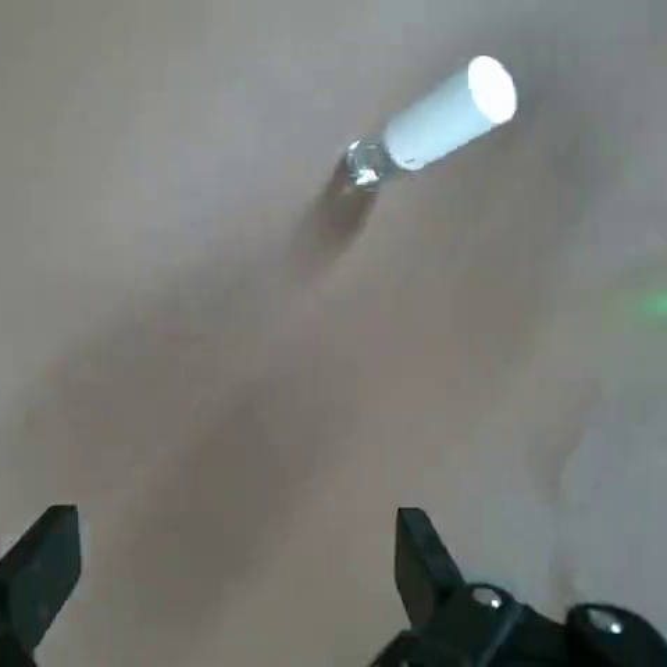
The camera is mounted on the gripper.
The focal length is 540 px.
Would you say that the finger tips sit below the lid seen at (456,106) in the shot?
Yes
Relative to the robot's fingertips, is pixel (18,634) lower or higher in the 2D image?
Lower
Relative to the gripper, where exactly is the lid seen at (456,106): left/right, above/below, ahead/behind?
Right 16.4 centimeters, then up 21.4 centimeters, then forward 34.3 centimeters
